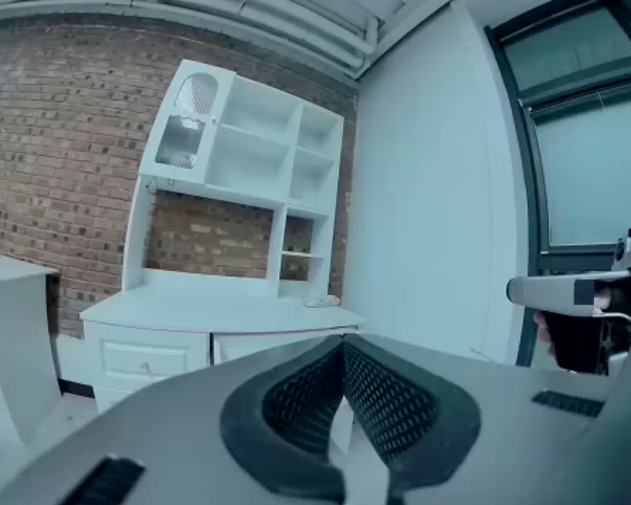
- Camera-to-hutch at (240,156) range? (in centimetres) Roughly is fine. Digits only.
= 119
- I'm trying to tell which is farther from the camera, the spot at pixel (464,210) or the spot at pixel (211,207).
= spot at pixel (211,207)
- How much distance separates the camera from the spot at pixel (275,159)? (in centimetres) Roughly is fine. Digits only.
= 126
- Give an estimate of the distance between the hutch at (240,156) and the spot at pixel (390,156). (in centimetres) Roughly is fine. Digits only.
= 95
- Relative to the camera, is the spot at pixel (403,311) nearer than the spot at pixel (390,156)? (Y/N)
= Y.
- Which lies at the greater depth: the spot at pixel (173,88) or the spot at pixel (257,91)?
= spot at pixel (257,91)
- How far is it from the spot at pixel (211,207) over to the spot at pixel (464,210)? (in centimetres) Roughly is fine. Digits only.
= 134
